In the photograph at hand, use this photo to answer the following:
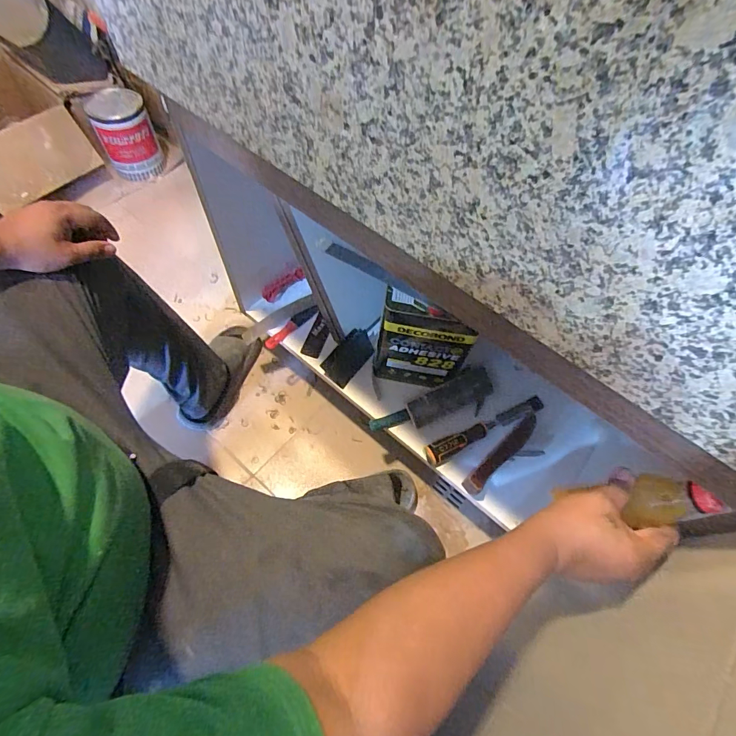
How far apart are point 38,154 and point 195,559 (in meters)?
1.449

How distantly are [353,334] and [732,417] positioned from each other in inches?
25.68

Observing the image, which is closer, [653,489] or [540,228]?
[540,228]

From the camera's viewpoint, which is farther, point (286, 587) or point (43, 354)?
point (43, 354)

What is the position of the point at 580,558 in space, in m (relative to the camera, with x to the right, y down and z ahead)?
(0.199, 0.178, 0.378)

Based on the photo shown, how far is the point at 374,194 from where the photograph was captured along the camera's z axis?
13.64 inches

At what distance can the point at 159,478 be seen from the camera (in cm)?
42.8

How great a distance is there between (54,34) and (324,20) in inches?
66.05

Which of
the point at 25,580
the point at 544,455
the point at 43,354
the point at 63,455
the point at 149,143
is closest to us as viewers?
the point at 25,580

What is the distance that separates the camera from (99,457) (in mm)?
341

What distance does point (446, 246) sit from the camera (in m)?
0.330

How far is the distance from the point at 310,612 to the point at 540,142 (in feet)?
1.302

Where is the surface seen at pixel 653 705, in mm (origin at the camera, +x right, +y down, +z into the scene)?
(228, 269, 321)

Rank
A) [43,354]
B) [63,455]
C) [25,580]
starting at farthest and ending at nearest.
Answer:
1. [43,354]
2. [63,455]
3. [25,580]

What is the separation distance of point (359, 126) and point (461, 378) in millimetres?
572

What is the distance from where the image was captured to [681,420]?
0.291m

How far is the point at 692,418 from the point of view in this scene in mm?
284

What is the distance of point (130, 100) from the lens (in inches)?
49.46

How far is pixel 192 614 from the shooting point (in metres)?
0.344

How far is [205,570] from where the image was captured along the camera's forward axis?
1.226 ft

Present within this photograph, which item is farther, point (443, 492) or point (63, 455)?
point (443, 492)

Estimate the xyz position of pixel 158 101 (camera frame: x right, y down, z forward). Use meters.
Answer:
(-0.696, -0.886, 1.352)

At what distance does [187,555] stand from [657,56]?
47.4 cm
